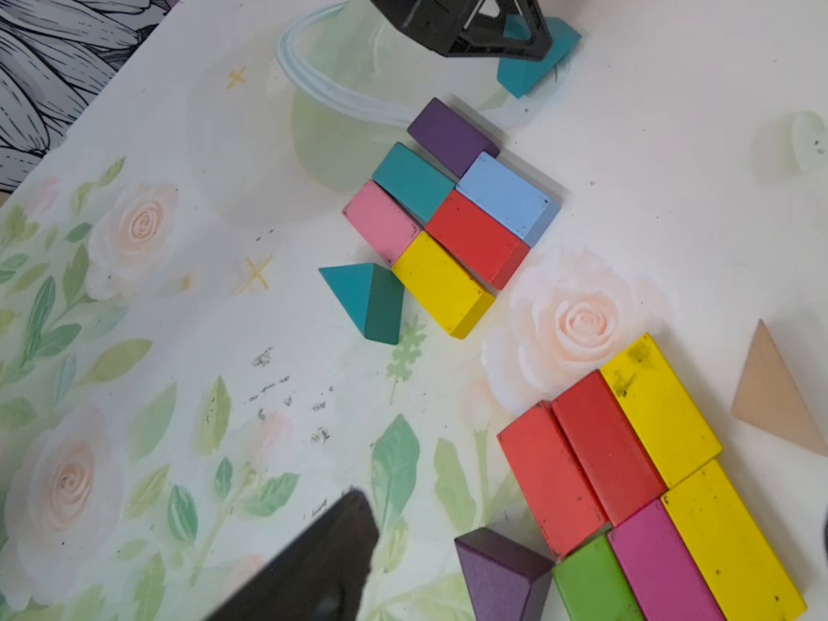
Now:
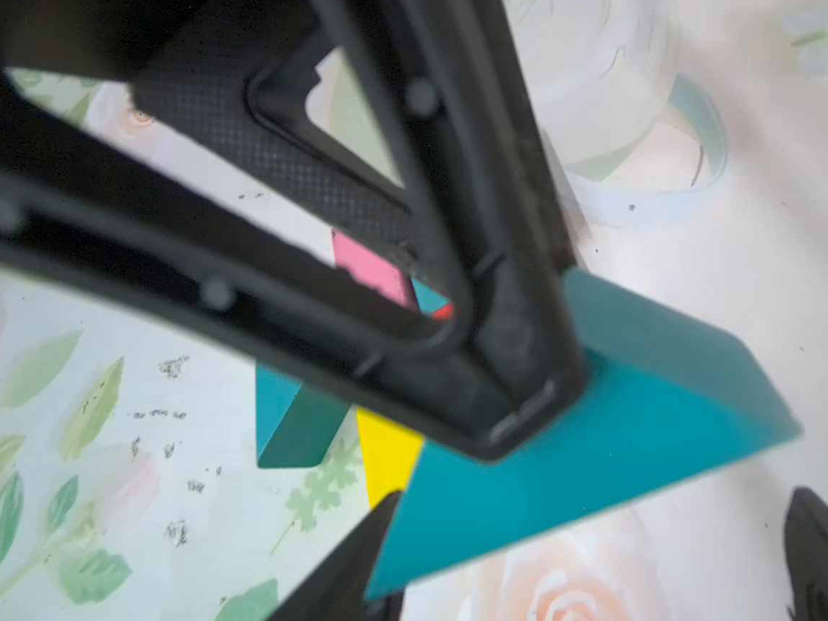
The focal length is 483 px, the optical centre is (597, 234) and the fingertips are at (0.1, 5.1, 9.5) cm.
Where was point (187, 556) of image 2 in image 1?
[333, 442]
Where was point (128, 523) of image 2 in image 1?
[281, 454]
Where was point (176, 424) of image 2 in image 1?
[284, 385]
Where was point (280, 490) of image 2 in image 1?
[379, 371]
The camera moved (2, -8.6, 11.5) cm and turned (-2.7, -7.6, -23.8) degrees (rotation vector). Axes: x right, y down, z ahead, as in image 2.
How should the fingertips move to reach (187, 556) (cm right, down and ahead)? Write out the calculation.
Same point in image 1: (333, 442)
Lens distortion: small
Without the rotation = (333, 442) rotated by (2.7, 7.6, 23.8) degrees = (362, 302)
Disparity in y = 302 - 556 = -254 px
Pixels from centre = 302 - 234 = 68 px
Depth = (focal length · move down - pixels from centre · move ahead) / disparity = (483 · (-8.6) - 68 · 11.5) / (-254) = (-4153.8 - 782) / (-254) = -4935.8 / (-254) = 19.4 cm
Right of the camera ≈ -16.5 cm
Down from the camera ≈ 12.1 cm
From the fingertips = (right, down, depth) - fingertips = (-16.5, 12.1, 19.4) - (0.1, 5.1, 9.5) = (-16.6, 7.0, 9.9) cm
Between the fingers? no
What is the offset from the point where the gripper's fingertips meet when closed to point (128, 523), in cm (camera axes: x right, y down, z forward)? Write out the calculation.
Same point in image 1: (281, 454)
Lens distortion: small
Without the rotation = (281, 454) rotated by (2.7, 7.6, 23.8) degrees = (318, 292)
Disparity in y = 292 - 523 = -231 px
Pixels from centre = 292 - 234 = 58 px
Depth = (focal length · move down - pixels from centre · move ahead) / disparity = (483 · (-8.6) - 58 · 11.5) / (-231) = (-4153.8 - 667) / (-231) = -4820.8 / (-231) = 20.9 cm
Right of the camera ≈ -20.4 cm
Down from the camera ≈ 11.7 cm
From the fingertips = (right, down, depth) - fingertips = (-20.4, 11.7, 20.9) - (0.1, 5.1, 9.5) = (-20.5, 6.6, 11.4) cm
Between the fingers? no
